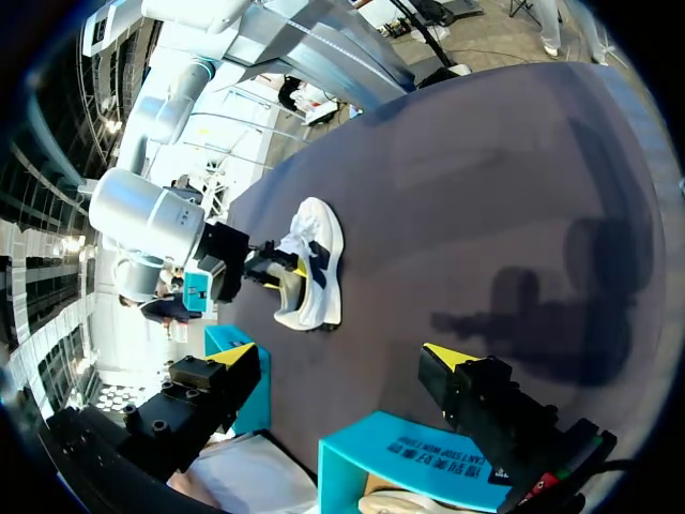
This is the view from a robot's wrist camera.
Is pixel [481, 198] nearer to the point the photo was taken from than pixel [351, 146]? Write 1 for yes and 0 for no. 1
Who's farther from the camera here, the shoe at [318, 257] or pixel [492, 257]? shoe at [318, 257]
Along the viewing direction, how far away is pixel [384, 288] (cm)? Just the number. 38.4
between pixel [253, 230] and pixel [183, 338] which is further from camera pixel [183, 338]
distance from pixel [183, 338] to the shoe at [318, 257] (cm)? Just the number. 711.7
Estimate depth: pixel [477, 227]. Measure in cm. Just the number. 27.9
